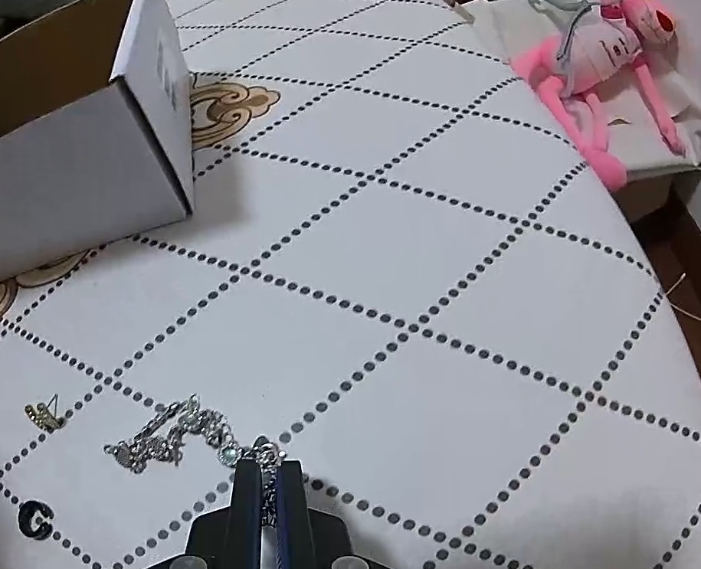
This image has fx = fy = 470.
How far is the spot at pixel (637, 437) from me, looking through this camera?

approx. 5.0 inches

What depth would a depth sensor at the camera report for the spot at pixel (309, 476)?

approx. 5.1 inches

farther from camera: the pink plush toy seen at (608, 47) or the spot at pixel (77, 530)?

the pink plush toy seen at (608, 47)

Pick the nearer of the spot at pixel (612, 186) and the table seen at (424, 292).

the table seen at (424, 292)

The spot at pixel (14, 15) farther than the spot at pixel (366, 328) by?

approx. 21.5 inches

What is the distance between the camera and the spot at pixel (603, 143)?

approx. 21.3 inches

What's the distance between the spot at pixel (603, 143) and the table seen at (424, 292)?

approx. 20.9 inches

